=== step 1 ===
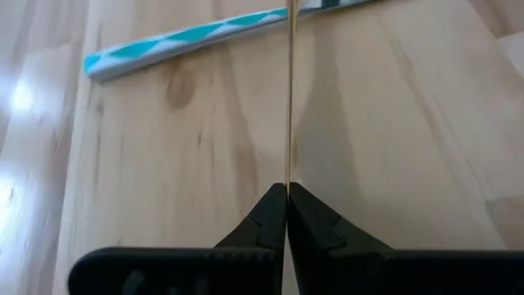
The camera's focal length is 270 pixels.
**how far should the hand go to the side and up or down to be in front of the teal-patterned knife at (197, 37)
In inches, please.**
left 1.8, up 2.5

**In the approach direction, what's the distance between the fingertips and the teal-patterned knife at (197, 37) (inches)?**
2.3

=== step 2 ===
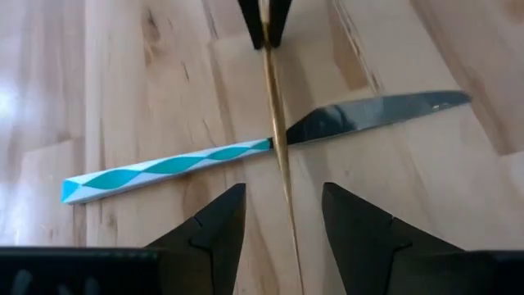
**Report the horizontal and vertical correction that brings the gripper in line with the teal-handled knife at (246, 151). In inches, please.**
left 0.8, up 0.3

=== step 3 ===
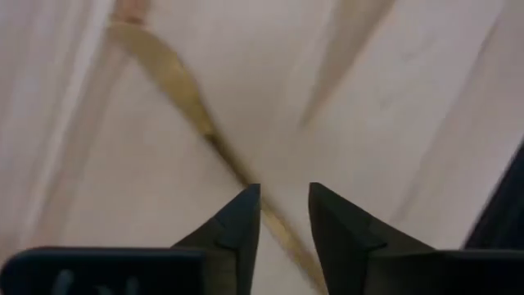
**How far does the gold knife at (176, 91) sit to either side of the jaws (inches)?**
left 2.0

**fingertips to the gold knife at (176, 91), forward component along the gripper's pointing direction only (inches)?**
1.2

